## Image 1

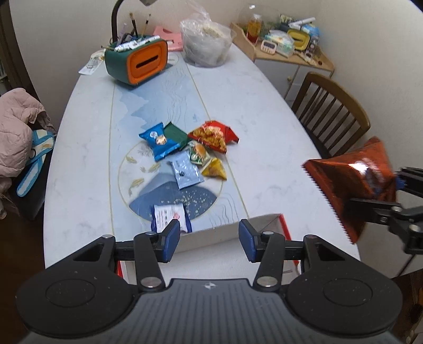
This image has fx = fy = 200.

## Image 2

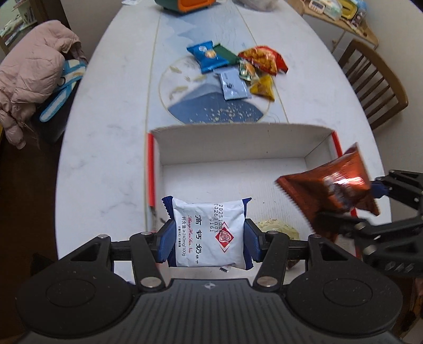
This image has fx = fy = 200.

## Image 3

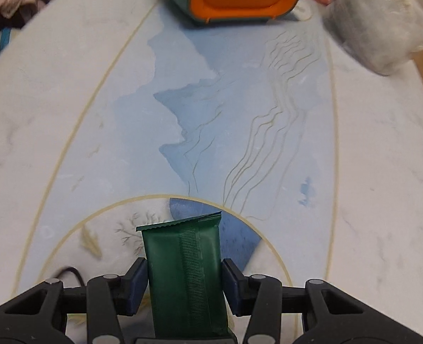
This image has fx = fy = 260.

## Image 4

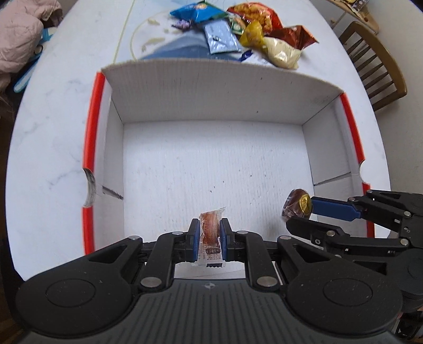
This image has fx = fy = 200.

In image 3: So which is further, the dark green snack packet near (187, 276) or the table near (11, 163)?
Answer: the table
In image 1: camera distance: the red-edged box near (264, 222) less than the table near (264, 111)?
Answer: yes
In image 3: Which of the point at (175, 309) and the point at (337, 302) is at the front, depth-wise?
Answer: the point at (337, 302)
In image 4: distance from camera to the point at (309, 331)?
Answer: 1.4 in
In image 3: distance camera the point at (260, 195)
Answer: 10.1 in
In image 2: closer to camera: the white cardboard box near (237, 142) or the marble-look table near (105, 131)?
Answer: the white cardboard box
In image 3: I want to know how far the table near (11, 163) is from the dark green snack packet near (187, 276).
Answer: 8.4 in
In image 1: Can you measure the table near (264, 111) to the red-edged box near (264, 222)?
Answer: 16.1 in
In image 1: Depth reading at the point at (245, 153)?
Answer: 20.1 in
